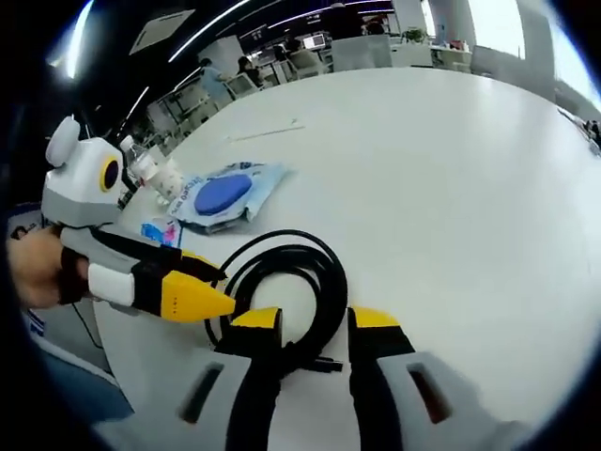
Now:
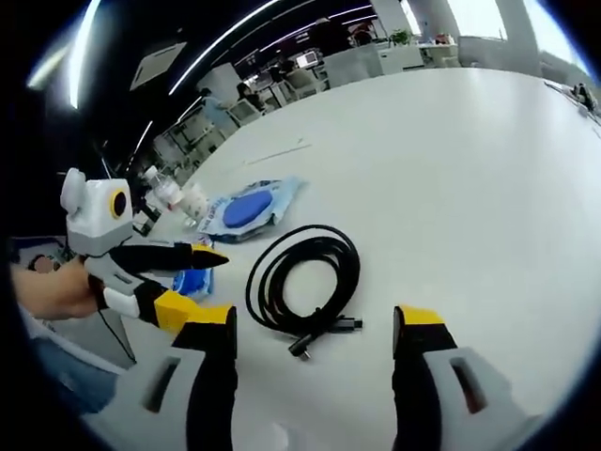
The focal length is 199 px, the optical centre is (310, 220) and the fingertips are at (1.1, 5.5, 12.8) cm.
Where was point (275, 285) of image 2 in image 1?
[241, 298]
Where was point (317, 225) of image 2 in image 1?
[296, 231]
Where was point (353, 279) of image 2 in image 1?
[339, 310]
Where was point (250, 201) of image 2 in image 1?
[226, 185]
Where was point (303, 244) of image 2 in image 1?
[278, 252]
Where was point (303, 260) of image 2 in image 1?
[277, 272]
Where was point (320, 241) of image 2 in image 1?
[298, 250]
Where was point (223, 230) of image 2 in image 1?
[192, 217]
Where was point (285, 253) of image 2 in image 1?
[257, 259]
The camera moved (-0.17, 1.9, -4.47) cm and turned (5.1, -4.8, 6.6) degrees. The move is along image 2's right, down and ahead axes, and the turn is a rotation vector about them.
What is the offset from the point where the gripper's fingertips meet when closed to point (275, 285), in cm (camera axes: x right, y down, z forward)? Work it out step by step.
Match in image 1: (241, 298)
Lens distortion: too large to triangulate
Depth ≈ 19.3 cm
Right of the camera ≈ -3.5 cm
Down from the camera ≈ 6.6 cm
From the fingertips = (right, down, depth) - fingertips = (-3.5, 6.6, 19.3) - (1.1, 5.5, 12.8) = (-4.6, 1.1, 6.5) cm
Would closing now pinch that exact spot? no
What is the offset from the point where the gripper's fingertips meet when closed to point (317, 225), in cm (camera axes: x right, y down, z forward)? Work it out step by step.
Match in image 1: (296, 231)
Lens distortion: small
Without the rotation = (296, 231) rotated by (-5.1, 4.8, -6.6) degrees = (315, 249)
Disparity in y = 249 - 225 = 24 px
Pixels from centre = 249 - 220 = 29 px
Depth = (focal length * move down - pixels from centre * move ahead) / disparity = (199 * 1.9 - 29 * (-4.47)) / 24 = (378.1 - (-129.63)) / 24 = 507.73 / 24 = 21.2 cm
Right of the camera = (x - centre x) * depth / focal length = (317 - 310) * 21.2 / 199 = 0.7 cm
Down from the camera = (y - centre y) * depth / focal length = (225 - 220) * 21.2 / 199 = 0.5 cm
From the fingertips = (right, down, depth) - fingertips = (0.7, 0.5, 21.2) - (1.1, 5.5, 12.8) = (-0.4, -5.0, 8.4) cm
Would closing now pinch that exact spot? no
